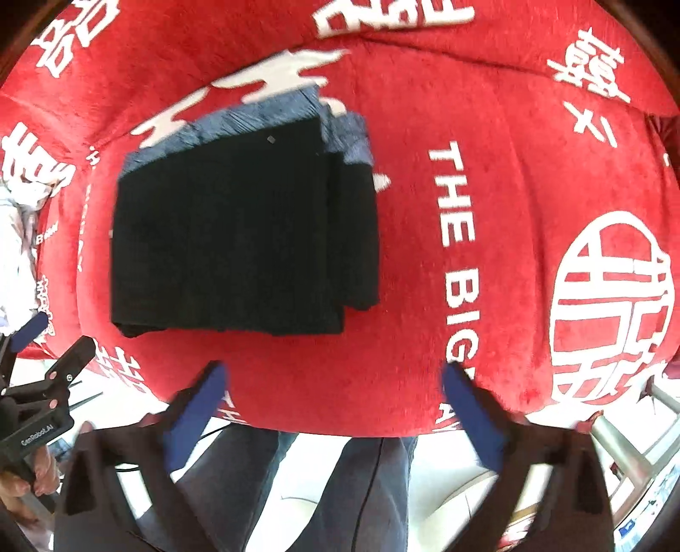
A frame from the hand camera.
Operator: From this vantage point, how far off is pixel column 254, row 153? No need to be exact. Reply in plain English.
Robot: It's roughly 17 cm from the lens.
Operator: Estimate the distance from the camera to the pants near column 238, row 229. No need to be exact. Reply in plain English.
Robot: Maybe 18 cm.
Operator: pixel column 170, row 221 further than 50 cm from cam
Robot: no
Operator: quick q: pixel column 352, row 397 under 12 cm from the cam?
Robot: no
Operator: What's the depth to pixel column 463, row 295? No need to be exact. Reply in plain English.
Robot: Roughly 21 cm.
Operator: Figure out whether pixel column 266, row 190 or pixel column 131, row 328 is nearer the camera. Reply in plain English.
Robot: Pixel column 266, row 190 is the nearer one.
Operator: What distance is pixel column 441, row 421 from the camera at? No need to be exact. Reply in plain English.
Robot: Maybe 24 cm.
